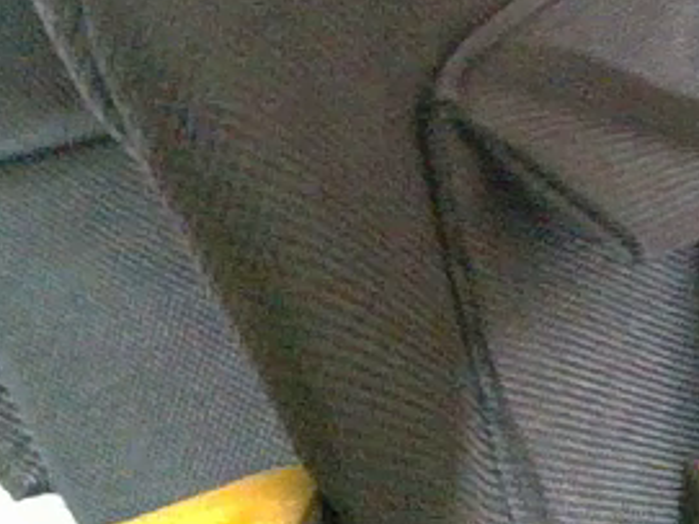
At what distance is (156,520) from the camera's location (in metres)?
0.086

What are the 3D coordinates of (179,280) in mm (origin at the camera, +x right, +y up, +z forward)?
(-20, -2, 124)

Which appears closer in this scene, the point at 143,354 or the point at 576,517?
the point at 576,517

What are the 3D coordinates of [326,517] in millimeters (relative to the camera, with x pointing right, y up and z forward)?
(-2, -22, 94)

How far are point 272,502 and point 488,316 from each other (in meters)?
0.031

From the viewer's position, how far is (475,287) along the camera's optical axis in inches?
4.11

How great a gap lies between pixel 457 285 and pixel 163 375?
0.142ft

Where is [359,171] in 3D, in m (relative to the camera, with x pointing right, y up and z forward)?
(0.001, 0.009, 0.097)

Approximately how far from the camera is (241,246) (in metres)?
0.089

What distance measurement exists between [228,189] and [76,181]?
41mm

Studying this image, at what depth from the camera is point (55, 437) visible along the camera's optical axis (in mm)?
135

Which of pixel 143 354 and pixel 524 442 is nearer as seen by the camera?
pixel 524 442

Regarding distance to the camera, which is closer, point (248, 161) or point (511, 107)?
point (248, 161)

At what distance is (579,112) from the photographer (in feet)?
0.413

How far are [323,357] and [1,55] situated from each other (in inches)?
2.27

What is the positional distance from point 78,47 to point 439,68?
41 millimetres

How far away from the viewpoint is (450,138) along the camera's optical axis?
0.350 feet

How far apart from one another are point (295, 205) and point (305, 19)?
0.71 inches

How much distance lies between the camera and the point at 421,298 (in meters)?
0.099

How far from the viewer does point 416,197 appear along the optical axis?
10.2cm

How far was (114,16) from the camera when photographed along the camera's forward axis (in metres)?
0.085
